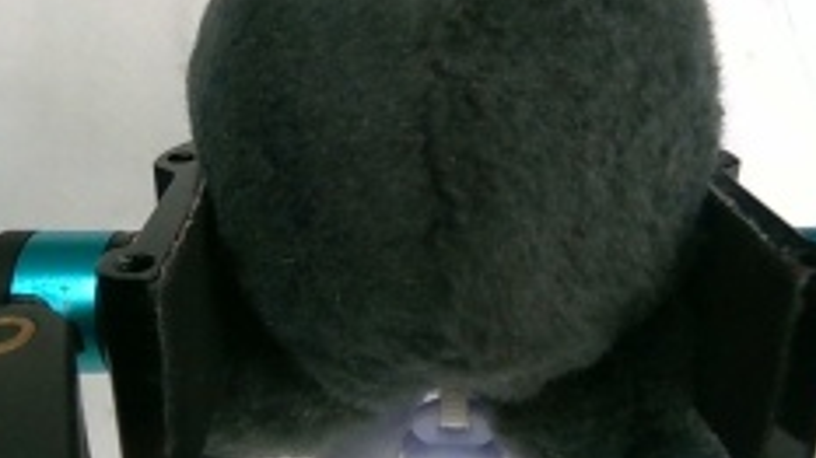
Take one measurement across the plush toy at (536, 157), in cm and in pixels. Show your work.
Physical size ≈ 5.5 cm
Endpoints: (205, 164), (716, 154)
Size in the image = sqrt((716 - 205)^2 + (164 - 154)^2) = 511 px
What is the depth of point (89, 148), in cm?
18.1
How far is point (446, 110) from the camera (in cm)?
7.3
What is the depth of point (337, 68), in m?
0.07
